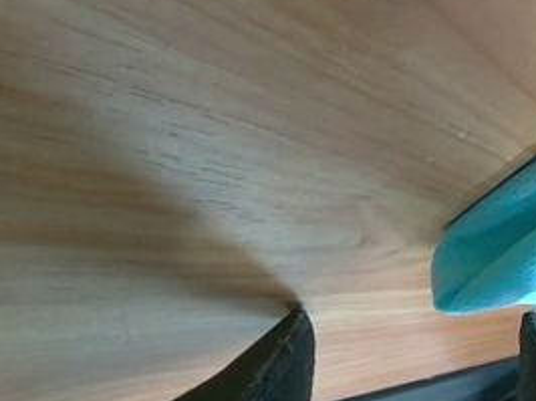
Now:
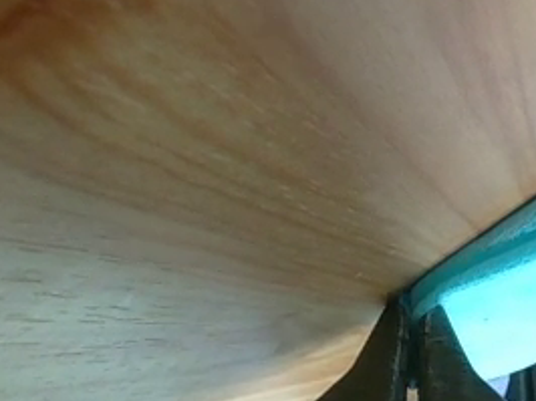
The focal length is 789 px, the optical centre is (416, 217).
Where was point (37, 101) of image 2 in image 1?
out of view
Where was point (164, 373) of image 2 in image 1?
[242, 247]
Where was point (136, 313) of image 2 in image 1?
[190, 166]
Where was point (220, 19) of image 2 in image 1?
out of view
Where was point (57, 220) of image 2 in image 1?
[76, 40]
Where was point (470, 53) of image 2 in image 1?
out of view
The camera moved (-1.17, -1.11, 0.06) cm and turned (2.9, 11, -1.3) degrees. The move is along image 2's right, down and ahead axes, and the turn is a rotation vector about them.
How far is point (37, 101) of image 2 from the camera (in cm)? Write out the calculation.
Same point in image 1: out of view, so can't triangulate
Depth ~ 4.1 cm
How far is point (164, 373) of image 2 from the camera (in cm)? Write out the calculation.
Same point in image 1: (242, 247)
Lens distortion: small
Corrected for the turn = (242, 247) rotated by (-2.9, -11, 1.3) degrees = (72, 284)
Shift in x = 72 - 164 = -92 px
Pixels from centre = 72 - 416 = -344 px
Depth = (focal length * move right - pixels from centre * move ahead) / shift = (789 * (-1.17) - (-344) * 0.06) / (-92) = (-923.13 - (-20.64)) / (-92) = -902.49 / (-92) = 9.8 cm
